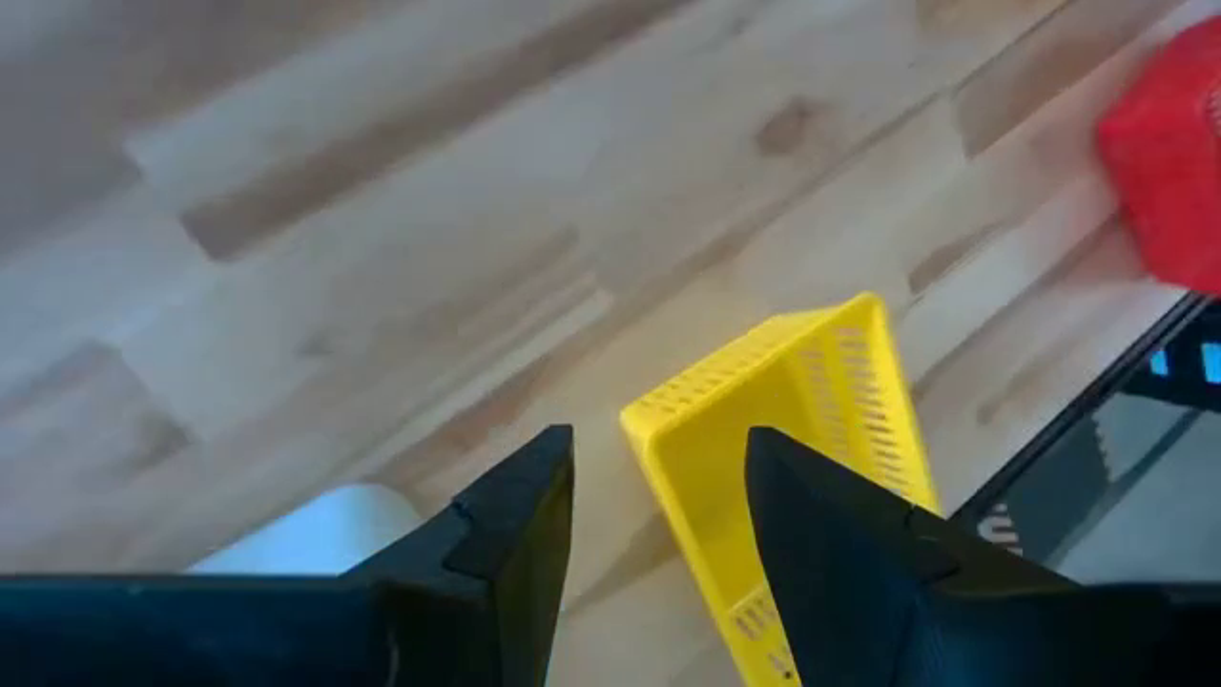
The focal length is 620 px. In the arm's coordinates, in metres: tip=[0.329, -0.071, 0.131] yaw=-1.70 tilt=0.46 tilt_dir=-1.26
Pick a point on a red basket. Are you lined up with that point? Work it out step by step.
Red basket: at (1158, 130)
Where the gripper would land: (490, 344)
Gap right in the picture ≈ 0.351 m
Gap up in the picture ≈ 0.099 m
Picture right, in the arm's axes = (cos(yaw), sin(yaw)) = (cos(-1.70), sin(-1.70)) = (-0.129, -0.992)
Picture up, in the arm's axes = (-sin(yaw), cos(yaw)) = (0.992, -0.129)
Move = gap right × picture right + gap up × picture up = 0.351 × (-0.129, -0.992) + 0.099 × (0.992, -0.129) = (0.053, -0.361) m
Goal = tip + move = (0.329, -0.071) + (0.053, -0.361) = (0.382, -0.432) m
Length of the move = √(0.053² + (-0.361)²) = 0.365 m
Lined up (within 0.02 m)? 0.365 ≥ 0.02, so no
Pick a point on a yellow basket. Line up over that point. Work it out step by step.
Yellow basket: at (804, 380)
Where the gripper would land: (490, 344)
Gap right in the picture ≈ 0.149 m
Gap up in the picture ≈ -0.026 m
Picture right, in the arm's axes = (cos(yaw), sin(yaw)) = (cos(-1.70), sin(-1.70)) = (-0.129, -0.992)
Picture up, in the arm's axes = (-sin(yaw), cos(yaw)) = (0.992, -0.129)
Move = gap right × picture right + gap up × picture up = 0.149 × (-0.129, -0.992) + (-0.026) × (0.992, -0.129) = (-0.045, -0.144) m
Goal = tip + move = (0.329, -0.071) + (-0.045, -0.144) = (0.284, -0.215) m
Length of the move = √((-0.045)² + (-0.144)²) = 0.151 m
Lined up before moving (within 0.02 m)? 0.151 ≥ 0.02, so no
